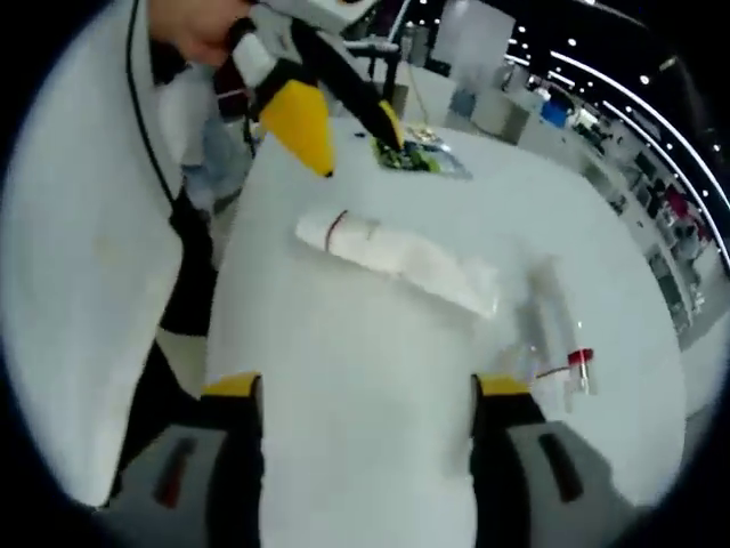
Need depth of the spot at pixel (x=550, y=175) from the camera. Answer: About 47.7 cm.
Need depth of the spot at pixel (x=256, y=226) from the camera. Answer: About 22.9 cm.
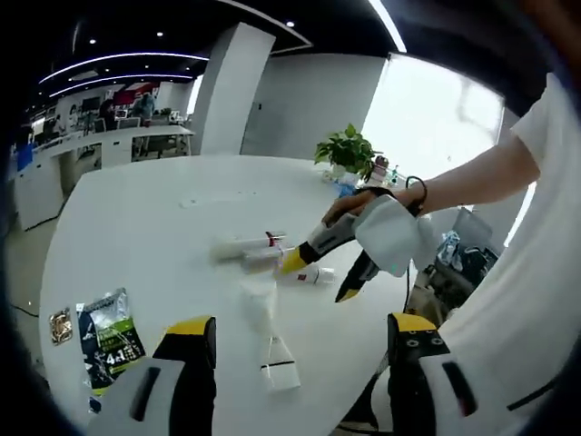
Need depth of the spot at pixel (x=292, y=111) from the camera. Answer: About 271.5 cm.
Need depth of the spot at pixel (x=329, y=314) from the camera. Answer: About 30.7 cm.
